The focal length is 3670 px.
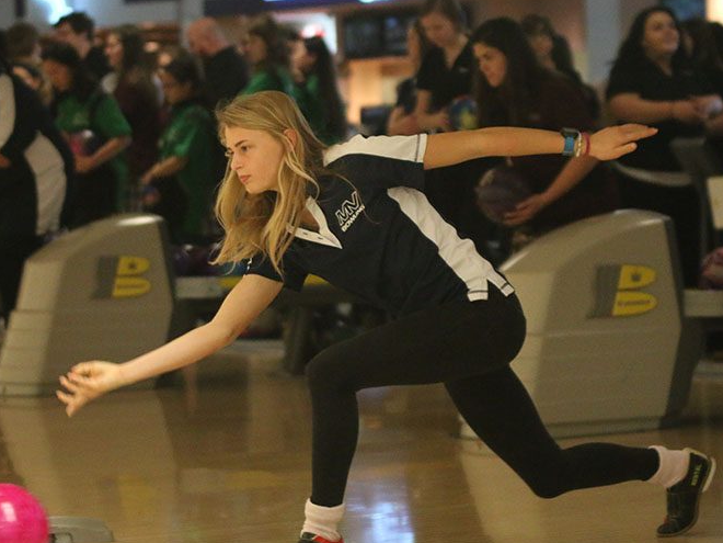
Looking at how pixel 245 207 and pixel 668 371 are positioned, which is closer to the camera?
pixel 245 207

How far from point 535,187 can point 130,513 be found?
3.67 meters

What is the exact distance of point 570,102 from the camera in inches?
526

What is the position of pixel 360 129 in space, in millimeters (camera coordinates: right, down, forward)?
(-4, -933, 24255)

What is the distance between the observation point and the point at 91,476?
11.7m

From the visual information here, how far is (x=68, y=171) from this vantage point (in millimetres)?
16967

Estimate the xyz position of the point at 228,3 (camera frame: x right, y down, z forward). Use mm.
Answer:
(-1339, -2689, 36977)

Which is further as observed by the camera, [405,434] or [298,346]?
[298,346]

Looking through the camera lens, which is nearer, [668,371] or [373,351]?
[373,351]

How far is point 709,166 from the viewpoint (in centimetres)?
1713

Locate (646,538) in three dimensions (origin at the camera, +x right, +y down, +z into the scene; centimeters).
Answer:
(71, 67, 919)

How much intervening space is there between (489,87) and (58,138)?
386cm

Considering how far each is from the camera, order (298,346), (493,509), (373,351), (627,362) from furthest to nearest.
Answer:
(298,346) > (627,362) > (493,509) > (373,351)

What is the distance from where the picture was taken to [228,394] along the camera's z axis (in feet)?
54.6

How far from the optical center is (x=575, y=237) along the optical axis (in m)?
13.1

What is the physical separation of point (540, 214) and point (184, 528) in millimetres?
4049

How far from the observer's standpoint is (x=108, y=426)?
47.4ft

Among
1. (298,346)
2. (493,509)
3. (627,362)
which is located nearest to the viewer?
(493,509)

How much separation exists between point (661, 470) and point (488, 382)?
0.76 meters

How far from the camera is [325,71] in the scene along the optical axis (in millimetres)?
19927

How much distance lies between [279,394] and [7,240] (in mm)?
1567

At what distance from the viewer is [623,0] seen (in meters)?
30.3

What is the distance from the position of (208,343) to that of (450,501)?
242 centimetres
